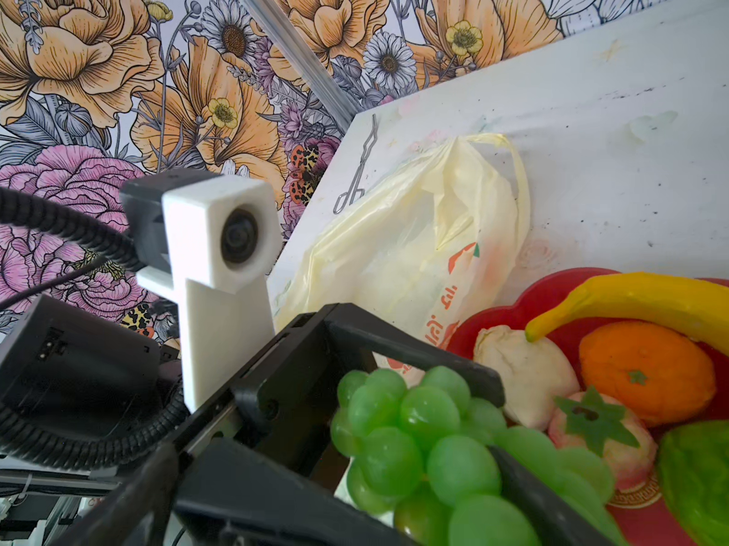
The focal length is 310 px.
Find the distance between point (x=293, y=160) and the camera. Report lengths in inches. 31.3
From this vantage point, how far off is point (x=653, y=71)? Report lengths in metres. 0.383
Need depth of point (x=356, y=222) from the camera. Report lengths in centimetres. 40.5
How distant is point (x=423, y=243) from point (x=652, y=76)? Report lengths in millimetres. 285
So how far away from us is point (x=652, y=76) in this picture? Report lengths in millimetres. 382
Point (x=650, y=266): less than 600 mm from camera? yes
